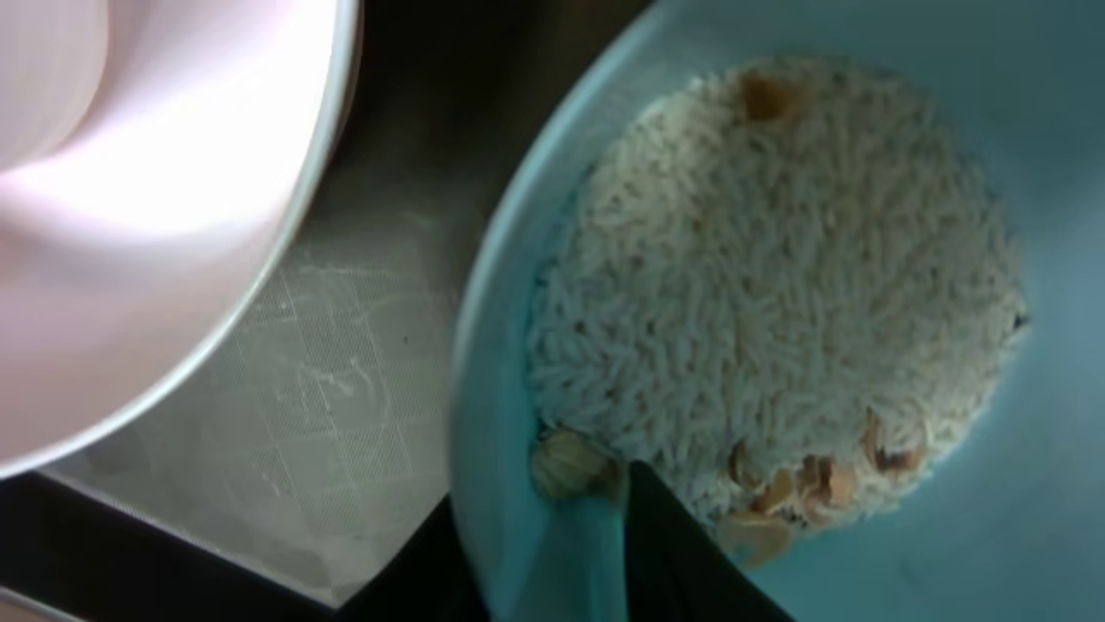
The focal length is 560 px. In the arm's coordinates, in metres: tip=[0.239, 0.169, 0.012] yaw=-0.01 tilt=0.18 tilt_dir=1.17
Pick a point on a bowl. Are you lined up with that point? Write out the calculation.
Bowl: at (151, 215)
Where the gripper would land: (544, 494)
Gap right in the image ≈ -0.067 m
Gap up in the image ≈ 0.048 m
Image right, in the arm's axes = (cos(yaw), sin(yaw)) = (cos(-0.01), sin(-0.01)) = (1.000, -0.010)
Image up, in the arm's axes = (-sin(yaw), cos(yaw)) = (0.010, 1.000)
Move = gap right × image right + gap up × image up = -0.067 × (1.000, -0.010) + 0.048 × (0.010, 1.000) = (-0.067, 0.049) m
New position = tip + move = (0.239, 0.169) + (-0.067, 0.049) = (0.172, 0.218) m
Distance to move = √((-0.067)² + 0.049²) = 0.083 m
Lined up (within 0.02 m)? 0.083 ≥ 0.02, so no
